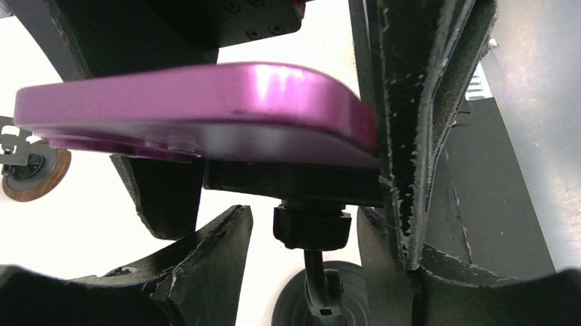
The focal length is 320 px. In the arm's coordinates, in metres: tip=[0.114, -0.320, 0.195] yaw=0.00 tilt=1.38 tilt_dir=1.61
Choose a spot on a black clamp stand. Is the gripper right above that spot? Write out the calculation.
Black clamp stand: pixel (330, 302)
Spot straight below the gripper: (333, 279)
Gap right in the image ≈ 0.012 m
Gap up in the image ≈ -0.039 m
Image right, in the arm's axes = (cos(yaw), sin(yaw)) = (cos(0.00), sin(0.00)) = (1.000, 0.000)
Image up, in the arm's axes = (-sin(yaw), cos(yaw)) = (0.000, 1.000)
Move = gap right × image right + gap up × image up = 0.012 × (1.000, 0.000) + (-0.039) × (0.000, 1.000) = (0.012, -0.039) m
New position = tip + move = (0.114, -0.320) + (0.012, -0.039) = (0.126, -0.359) m
Distance to move = √(0.012² + (-0.039)²) = 0.041 m
Lined up (within 0.02 m)? 0.041 ≥ 0.02, so no
